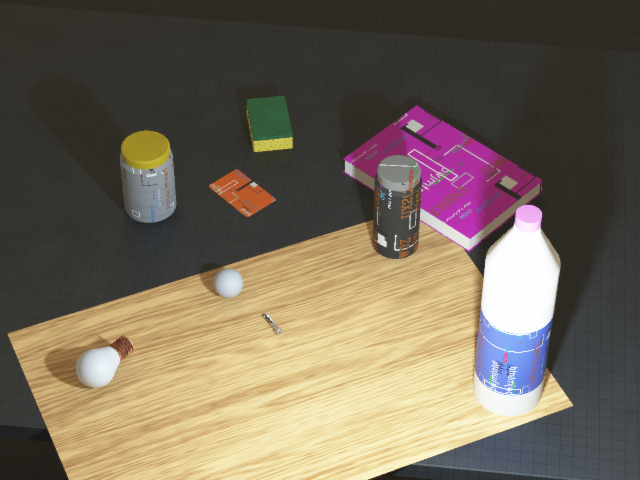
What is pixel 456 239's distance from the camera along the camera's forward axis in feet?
7.88

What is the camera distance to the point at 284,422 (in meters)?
2.18

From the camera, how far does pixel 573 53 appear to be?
269.7 cm

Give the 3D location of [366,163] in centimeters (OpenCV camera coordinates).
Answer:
(6.6, -10.9, 248.2)

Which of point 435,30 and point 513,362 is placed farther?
point 435,30

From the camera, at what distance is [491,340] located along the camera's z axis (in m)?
2.11

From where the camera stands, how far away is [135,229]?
2424 mm

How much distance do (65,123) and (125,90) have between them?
112 millimetres

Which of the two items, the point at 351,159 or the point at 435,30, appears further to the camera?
the point at 435,30

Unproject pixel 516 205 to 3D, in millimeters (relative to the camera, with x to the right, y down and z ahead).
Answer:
(274, -48, 2440)

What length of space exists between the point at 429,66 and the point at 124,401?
0.78 m

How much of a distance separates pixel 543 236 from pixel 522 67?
0.70 m

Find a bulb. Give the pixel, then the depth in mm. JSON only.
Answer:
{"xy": [102, 362], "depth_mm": 2192}

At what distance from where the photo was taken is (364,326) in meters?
2.30

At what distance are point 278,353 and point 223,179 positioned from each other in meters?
0.34

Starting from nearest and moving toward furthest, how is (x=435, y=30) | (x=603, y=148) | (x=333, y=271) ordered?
1. (x=333, y=271)
2. (x=603, y=148)
3. (x=435, y=30)

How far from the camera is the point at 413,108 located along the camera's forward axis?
101.01 inches

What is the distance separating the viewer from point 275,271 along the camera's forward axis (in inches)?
93.19
